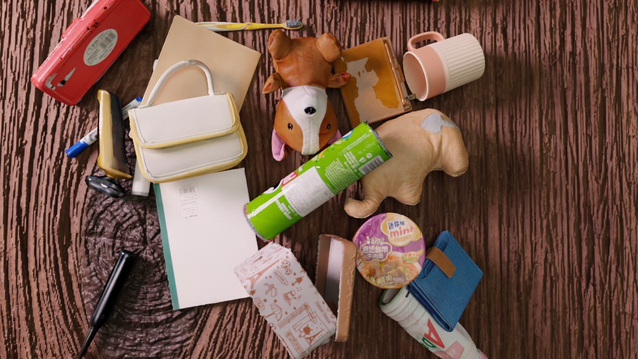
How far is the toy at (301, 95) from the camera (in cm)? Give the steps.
Endpoints: (284, 32), (276, 160)
Actual span ≈ 20.0 cm
Apparent span = √((284 − 276)² + (160 − 32)²) = 128 px
Focal length ≈ 460 px
Distance = focal length × actual span / apparent span = 460 × 20.0 / 128 = 71.9 cm
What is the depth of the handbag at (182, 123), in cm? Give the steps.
Endpoints: (174, 64), (205, 174)
Actual span ≈ 17.5 cm
Apparent span = √((205 − 174)² + (174 − 64)²) = 114 px
Distance = focal length × actual span / apparent span = 460 × 17.5 / 114 = 70.6 cm
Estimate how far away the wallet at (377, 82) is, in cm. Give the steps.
Endpoints: (360, 44), (383, 120)
Actual span ≈ 13.1 cm
Apparent span = √((383 − 360)² + (120 − 44)²) = 79 px
Distance = focal length × actual span / apparent span = 460 × 13.1 / 79 = 76.3 cm
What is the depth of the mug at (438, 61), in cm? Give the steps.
Endpoints: (402, 65), (485, 65)
Actual span ≈ 13.7 cm
Apparent span = 485 − 402 = 83 px
Distance = focal length × actual span / apparent span = 460 × 13.7 / 83 = 75.9 cm
